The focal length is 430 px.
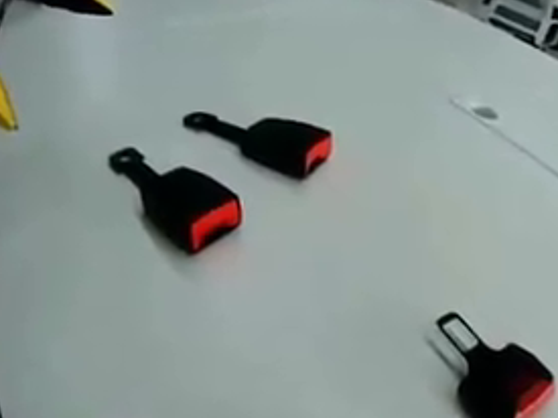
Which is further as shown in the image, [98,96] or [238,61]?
[238,61]

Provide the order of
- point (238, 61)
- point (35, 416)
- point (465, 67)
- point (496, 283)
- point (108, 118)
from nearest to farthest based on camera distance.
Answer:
1. point (35, 416)
2. point (496, 283)
3. point (108, 118)
4. point (238, 61)
5. point (465, 67)

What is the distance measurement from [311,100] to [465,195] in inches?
8.69

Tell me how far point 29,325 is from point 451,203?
36.1cm

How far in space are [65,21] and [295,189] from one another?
739 mm

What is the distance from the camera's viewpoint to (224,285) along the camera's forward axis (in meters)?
0.286

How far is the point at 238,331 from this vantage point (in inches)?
10.13

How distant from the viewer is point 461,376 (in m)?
0.236

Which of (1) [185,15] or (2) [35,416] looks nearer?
(2) [35,416]

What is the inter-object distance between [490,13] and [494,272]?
3.243 meters

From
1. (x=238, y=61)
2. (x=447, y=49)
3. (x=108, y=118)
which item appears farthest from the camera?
(x=447, y=49)

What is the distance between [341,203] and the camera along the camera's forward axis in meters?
0.358

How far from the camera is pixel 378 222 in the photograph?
13.52 inches

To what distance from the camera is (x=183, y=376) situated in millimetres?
232

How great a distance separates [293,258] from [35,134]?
0.335m

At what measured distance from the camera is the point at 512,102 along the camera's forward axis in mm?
591

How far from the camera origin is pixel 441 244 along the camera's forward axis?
1.077ft

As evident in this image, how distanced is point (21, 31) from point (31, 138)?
537 mm

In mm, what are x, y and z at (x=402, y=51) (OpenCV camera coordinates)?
(207, -283, 702)

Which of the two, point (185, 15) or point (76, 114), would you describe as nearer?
point (76, 114)

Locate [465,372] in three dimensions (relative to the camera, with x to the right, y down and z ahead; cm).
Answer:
(11.6, 10.3, 23.9)

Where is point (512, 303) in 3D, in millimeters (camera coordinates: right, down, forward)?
(174, 70, 283)

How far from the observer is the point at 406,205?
14.26 inches
